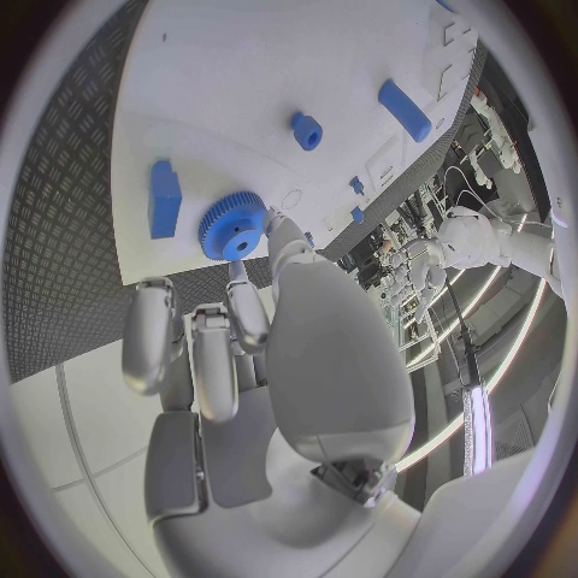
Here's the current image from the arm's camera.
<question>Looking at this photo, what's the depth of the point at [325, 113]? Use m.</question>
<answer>About 0.082 m.</answer>
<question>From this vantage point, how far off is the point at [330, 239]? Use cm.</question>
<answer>Roughly 36.0 cm.</answer>
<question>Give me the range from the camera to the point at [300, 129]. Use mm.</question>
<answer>Approximately 66 mm.</answer>
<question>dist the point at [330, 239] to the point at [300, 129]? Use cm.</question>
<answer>I get 31.2 cm.</answer>
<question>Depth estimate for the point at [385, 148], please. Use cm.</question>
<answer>The camera is 14.5 cm from the point at [385, 148].</answer>
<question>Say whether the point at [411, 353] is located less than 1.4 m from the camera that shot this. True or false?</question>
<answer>False.</answer>
